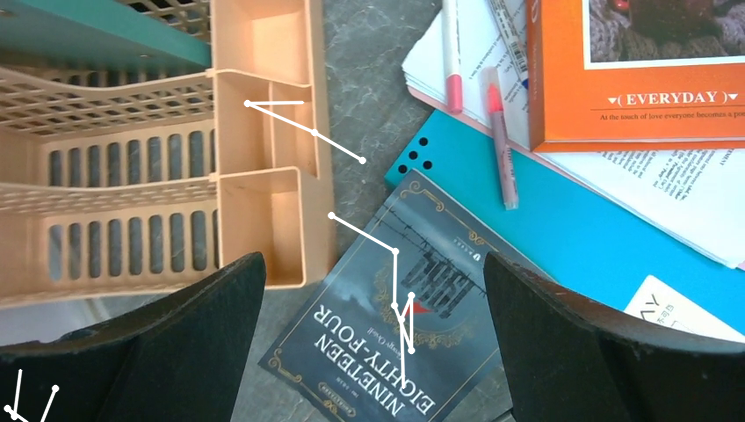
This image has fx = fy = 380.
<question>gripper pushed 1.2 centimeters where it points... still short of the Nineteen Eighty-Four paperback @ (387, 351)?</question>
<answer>yes</answer>
